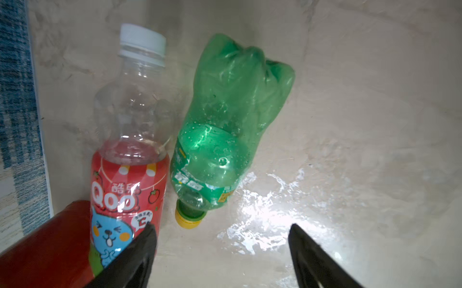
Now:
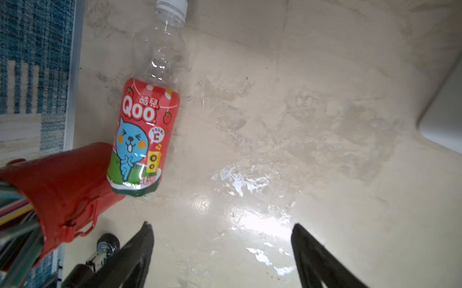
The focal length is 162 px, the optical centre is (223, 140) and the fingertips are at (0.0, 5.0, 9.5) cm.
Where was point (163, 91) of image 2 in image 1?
[143, 169]
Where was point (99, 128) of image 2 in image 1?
[79, 185]
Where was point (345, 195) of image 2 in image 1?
[380, 254]
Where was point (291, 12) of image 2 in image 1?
[315, 33]
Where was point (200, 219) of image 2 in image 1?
[206, 277]
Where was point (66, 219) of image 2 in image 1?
out of view
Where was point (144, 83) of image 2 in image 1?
[115, 164]
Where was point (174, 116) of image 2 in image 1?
[163, 187]
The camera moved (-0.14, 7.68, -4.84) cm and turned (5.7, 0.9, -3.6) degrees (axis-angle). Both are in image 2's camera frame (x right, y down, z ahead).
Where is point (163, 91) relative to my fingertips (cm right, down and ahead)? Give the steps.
Match in image 1: (143, 169)
Lens distortion: small
Without the rotation = (143, 169) rotated by (-5.7, -0.9, 3.6) degrees = (136, 181)
Disparity in y = 181 - 91 = 90 px
Pixels from centre = 181 - 140 = 41 px
Depth = (focal length · move down - pixels from centre · move ahead) / disparity = (162 · 7.68 - 41 · (-4.84)) / 90 = (1244.16 - (-198.44)) / 90 = 1442.6 / 90 = 16.0 cm
Right of the camera ≈ -6.0 cm
Down from the camera ≈ -4.5 cm
From the fingertips = (right, down, depth) - fingertips = (-6.0, -4.5, 16.0) - (0.0, 5.0, 9.5) = (-6.0, -9.5, 6.5) cm
Is that point where the fingertips would close? no
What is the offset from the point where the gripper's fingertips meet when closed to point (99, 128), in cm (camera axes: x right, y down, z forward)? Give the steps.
Match in image 1: (79, 185)
Lens distortion: small
Without the rotation = (79, 185) rotated by (-5.7, -0.9, 3.6) degrees = (67, 194)
Disparity in y = 194 - 128 = 66 px
Pixels from centre = 194 - 140 = 54 px
Depth = (focal length · move down - pixels from centre · move ahead) / disparity = (162 · 7.68 - 54 · (-4.84)) / 66 = (1244.16 - (-261.36)) / 66 = 1505.52 / 66 = 22.8 cm
Right of the camera = (x - centre x) · depth / focal length = (99 - 223) · 22.8 / 162 = -17.5 cm
Down from the camera = (y - centre y) · depth / focal length = (128 - 140) · 22.8 / 162 = -1.7 cm
From the fingertips = (right, down, depth) - fingertips = (-17.5, -1.7, 22.8) - (0.0, 5.0, 9.5) = (-17.5, -6.7, 13.3) cm
Is that point where the fingertips would close? no
